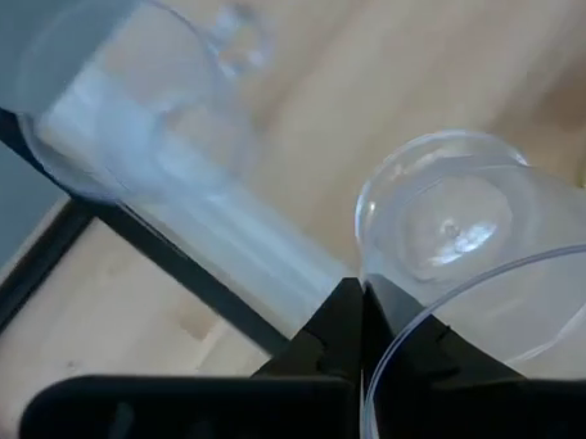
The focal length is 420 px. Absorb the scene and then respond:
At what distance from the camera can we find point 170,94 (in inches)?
8.85

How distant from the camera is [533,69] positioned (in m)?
0.353

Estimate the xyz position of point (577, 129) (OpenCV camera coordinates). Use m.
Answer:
(0.251, -0.080, 0.346)

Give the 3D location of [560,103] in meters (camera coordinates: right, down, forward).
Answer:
(0.237, -0.103, 0.349)

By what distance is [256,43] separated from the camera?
224 mm

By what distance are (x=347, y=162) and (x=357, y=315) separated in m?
0.149

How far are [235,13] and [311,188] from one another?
101 millimetres

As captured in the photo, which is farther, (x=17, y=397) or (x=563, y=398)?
(x=17, y=397)

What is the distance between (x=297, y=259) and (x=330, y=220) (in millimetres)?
27

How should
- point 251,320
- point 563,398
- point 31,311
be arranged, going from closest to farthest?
point 563,398, point 251,320, point 31,311

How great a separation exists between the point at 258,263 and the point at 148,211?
0.061 meters

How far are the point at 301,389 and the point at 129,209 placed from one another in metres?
0.187

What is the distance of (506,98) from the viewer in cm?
35.4

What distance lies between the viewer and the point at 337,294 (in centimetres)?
9.2

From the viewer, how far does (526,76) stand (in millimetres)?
353

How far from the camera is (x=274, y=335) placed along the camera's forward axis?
19.0cm

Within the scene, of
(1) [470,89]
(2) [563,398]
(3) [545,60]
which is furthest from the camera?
(3) [545,60]

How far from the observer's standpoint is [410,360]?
0.214 ft

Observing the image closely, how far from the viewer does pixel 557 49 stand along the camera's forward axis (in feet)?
1.153

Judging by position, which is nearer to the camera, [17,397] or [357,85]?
[357,85]

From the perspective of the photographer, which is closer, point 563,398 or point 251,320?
point 563,398

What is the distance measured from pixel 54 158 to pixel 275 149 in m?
0.107

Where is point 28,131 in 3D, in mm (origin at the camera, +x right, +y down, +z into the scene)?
(-128, -43, 211)
